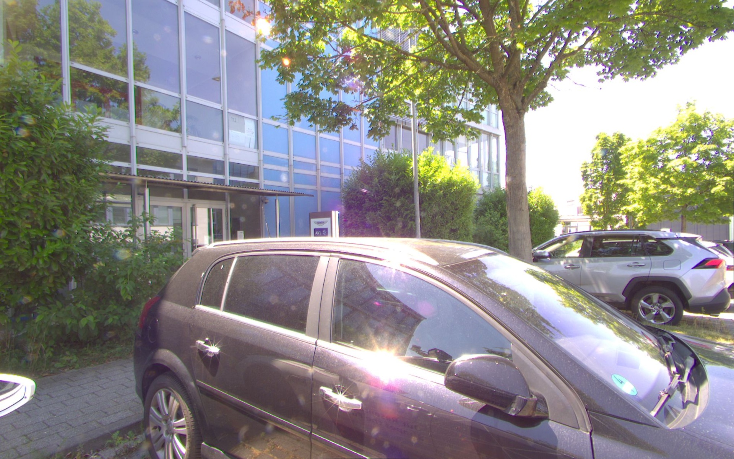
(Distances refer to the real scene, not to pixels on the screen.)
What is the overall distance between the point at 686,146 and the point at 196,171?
23172mm

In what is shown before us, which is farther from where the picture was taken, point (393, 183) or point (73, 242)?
point (393, 183)

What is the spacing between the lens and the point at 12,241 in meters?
3.92

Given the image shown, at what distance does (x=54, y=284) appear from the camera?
4547mm

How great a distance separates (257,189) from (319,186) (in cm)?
418

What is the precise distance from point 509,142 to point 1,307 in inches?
250

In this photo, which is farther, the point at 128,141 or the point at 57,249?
the point at 128,141

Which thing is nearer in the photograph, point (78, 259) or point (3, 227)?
point (3, 227)

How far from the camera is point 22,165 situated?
12.5 feet

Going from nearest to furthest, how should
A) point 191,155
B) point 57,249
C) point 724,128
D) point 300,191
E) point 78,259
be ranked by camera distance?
point 57,249, point 78,259, point 191,155, point 300,191, point 724,128

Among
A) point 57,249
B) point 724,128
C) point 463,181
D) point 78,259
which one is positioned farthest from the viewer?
point 724,128

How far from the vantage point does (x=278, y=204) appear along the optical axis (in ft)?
39.6

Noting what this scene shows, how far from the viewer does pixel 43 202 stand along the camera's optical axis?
13.4 ft

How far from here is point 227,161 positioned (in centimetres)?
1056

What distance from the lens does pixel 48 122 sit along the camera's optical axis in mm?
4190

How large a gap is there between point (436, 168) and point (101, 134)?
335 inches

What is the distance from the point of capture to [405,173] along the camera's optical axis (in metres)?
10.8

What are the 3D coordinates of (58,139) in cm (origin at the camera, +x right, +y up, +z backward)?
(-335, 101, -407)

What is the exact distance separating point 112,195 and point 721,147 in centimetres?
2726

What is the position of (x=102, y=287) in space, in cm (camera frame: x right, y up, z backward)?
(-367, -68, -520)

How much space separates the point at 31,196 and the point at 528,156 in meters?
5.91

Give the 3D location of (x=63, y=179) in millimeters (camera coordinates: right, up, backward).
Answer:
(-3946, 718, -4877)

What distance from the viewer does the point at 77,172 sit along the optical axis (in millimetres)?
4891
